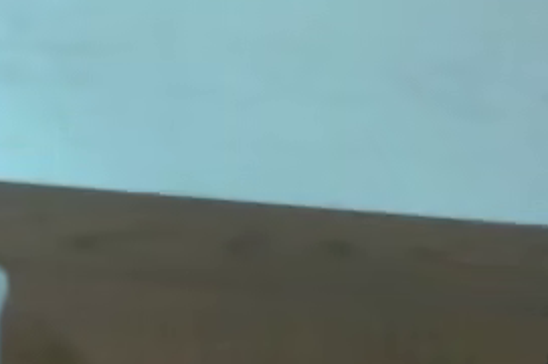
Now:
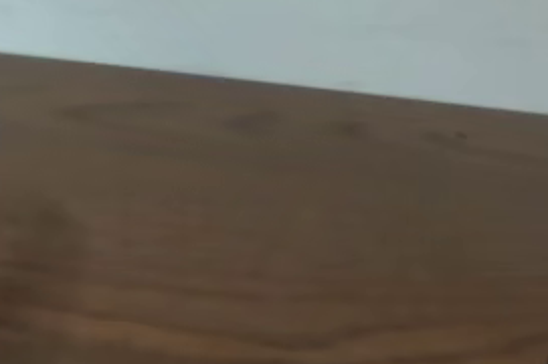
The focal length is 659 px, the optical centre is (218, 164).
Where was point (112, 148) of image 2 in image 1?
[116, 278]
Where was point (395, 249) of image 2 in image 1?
out of view
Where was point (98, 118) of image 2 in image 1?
[102, 246]
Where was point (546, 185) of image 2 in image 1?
[533, 299]
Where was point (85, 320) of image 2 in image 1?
out of view
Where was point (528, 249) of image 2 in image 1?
out of view
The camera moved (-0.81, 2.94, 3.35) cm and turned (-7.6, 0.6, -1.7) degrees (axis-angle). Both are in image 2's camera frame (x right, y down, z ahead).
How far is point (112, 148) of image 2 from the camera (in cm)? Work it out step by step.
Same point in image 1: (116, 278)
Lens distortion: small
Corrected for the turn = (116, 278) rotated by (7.6, -0.6, 1.7) degrees = (108, 186)
Disparity in y = 186 − 148 = 38 px
Pixels from centre = 186 − 164 = 22 px
Depth = (focal length × move down − pixels from centre × move ahead) ÷ disparity = (659 × 2.94 − 22 × 3.35) ÷ 38 = (1937.46 − 73.7) ÷ 38 = 1863.76 ÷ 38 = 49.0 cm
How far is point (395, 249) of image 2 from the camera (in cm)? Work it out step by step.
Same point in image 1: out of view, so can't triangulate
Estimated depth ≈ 41.4 cm
